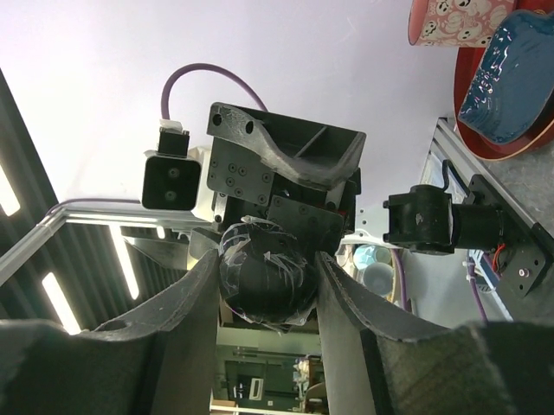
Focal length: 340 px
what is distance of the small black charging case seen at (x=264, y=281) to the camera
Measure in m.
Answer:
Around 0.13 m.
camera to the point at (x=254, y=341) distance pls
Measure in m.
Answer:
Approximately 4.61 m.
Please give distance of the point at (x=397, y=192) from the point at (x=124, y=252). Measure in m.
Answer:
They're about 3.32 m apart.
Estimate the camera's range to the point at (x=127, y=295). Measure in m.
Answer:
Roughly 3.94 m.
What's the distance from my viewpoint to the point at (x=94, y=246)? Measure in m.
Answer:
3.25 m or so.
How far back from the lens is the point at (x=397, y=192)? Measure in m.
Answer:
The point at (x=397, y=192) sits about 0.80 m away.
Quick one: depth of the point at (x=415, y=220)? Measure in m.
Answer:
Estimated at 0.43 m.
